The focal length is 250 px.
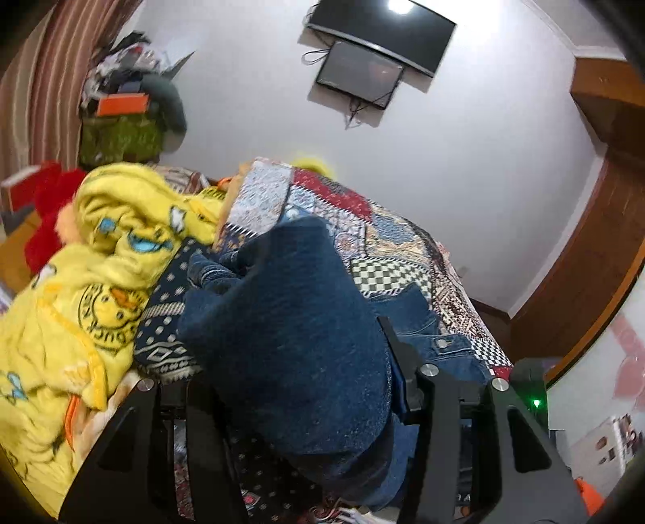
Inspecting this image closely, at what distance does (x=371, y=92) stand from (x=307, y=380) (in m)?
1.325

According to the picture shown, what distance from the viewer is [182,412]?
0.196 ft

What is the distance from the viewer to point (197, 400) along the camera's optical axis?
0.061 m

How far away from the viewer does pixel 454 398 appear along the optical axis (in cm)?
5.9

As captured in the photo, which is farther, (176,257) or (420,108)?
(420,108)

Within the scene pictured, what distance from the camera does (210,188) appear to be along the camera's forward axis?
1.647ft

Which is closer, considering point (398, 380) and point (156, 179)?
point (398, 380)

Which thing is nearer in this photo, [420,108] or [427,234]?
[427,234]

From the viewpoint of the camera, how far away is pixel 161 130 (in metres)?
1.089

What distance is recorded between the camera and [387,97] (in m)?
1.035

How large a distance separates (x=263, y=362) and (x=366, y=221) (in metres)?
0.613

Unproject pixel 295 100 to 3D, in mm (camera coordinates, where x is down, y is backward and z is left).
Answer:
(-850, -1126, 147)

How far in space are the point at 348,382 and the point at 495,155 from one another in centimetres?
170.0

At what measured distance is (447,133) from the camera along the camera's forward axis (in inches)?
45.64

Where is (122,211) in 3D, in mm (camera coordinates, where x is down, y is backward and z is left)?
(-70, -266, 291)

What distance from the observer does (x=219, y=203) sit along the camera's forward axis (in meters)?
0.450

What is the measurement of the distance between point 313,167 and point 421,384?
1.380m

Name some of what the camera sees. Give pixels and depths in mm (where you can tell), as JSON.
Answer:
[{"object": "dark patterned cloth", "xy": [169, 323], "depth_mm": 242}, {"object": "wooden door", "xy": [597, 262]}, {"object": "orange box", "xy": [121, 105]}, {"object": "TV", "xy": [363, 69], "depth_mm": 958}, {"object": "yellow cartoon blanket", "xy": [81, 290]}, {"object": "jacket", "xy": [290, 335], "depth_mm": 63}]
